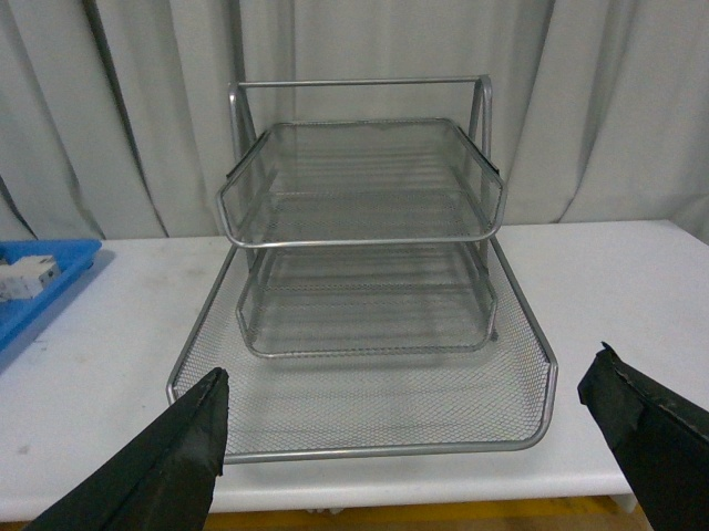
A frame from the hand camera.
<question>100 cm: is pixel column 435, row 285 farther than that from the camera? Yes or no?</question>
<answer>No</answer>
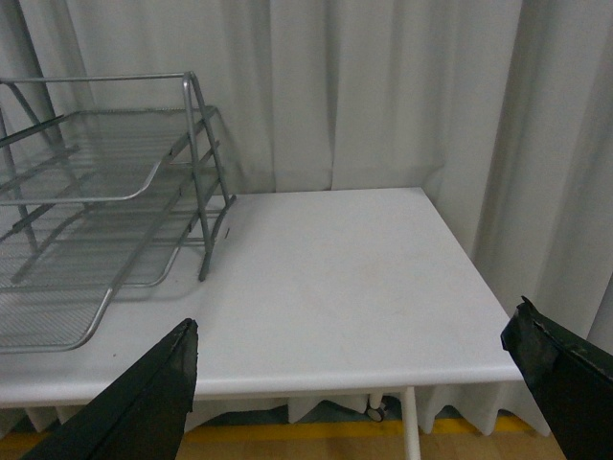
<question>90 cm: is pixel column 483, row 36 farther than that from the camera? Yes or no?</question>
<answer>No</answer>
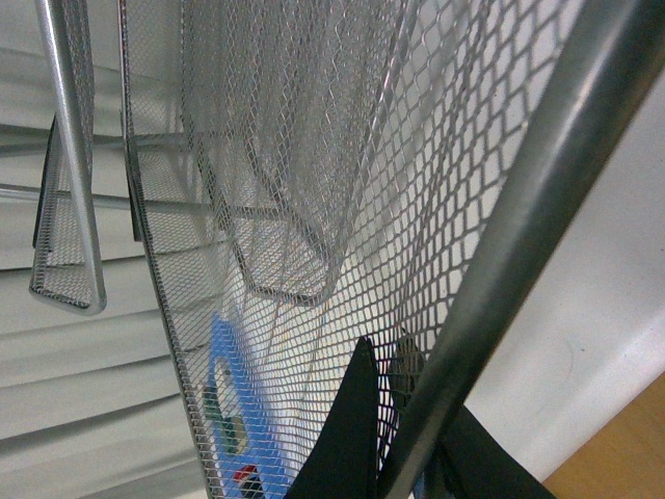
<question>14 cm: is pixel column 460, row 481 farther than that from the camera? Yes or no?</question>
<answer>No</answer>
